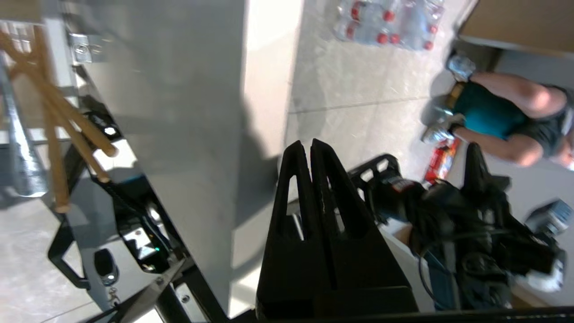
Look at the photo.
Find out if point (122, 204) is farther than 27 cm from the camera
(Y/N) Y.
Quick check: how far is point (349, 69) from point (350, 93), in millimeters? 113
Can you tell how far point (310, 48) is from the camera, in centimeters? 109.6
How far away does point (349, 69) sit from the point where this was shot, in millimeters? 1237
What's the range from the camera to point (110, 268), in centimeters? 44.7
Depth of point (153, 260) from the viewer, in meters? 0.763
